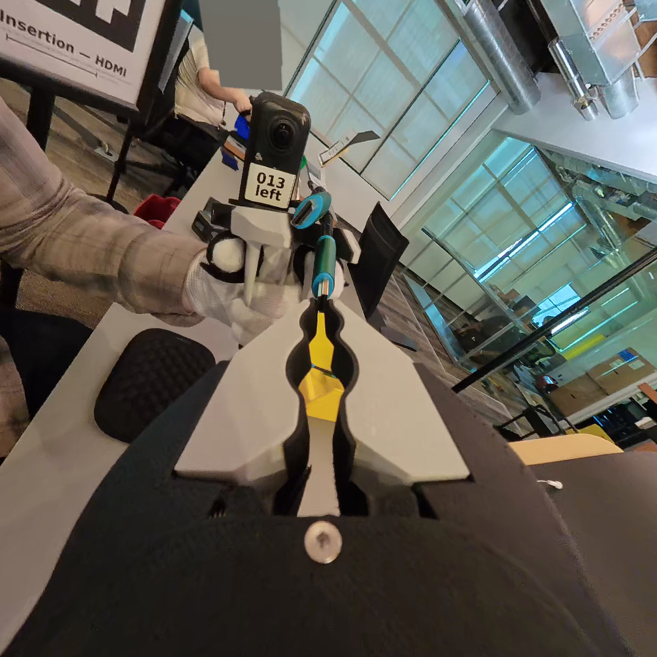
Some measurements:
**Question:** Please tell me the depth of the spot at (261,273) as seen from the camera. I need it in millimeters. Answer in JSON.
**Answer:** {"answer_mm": 228}

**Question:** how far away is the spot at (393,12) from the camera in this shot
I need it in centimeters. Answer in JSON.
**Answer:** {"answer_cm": 387.4}

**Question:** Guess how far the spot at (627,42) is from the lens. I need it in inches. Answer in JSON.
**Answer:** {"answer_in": 102.4}

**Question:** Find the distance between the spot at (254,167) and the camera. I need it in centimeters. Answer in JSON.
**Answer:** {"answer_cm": 25.0}

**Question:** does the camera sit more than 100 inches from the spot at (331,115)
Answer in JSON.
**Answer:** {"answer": true}

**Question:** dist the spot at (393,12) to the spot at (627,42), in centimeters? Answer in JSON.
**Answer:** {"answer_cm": 262.6}

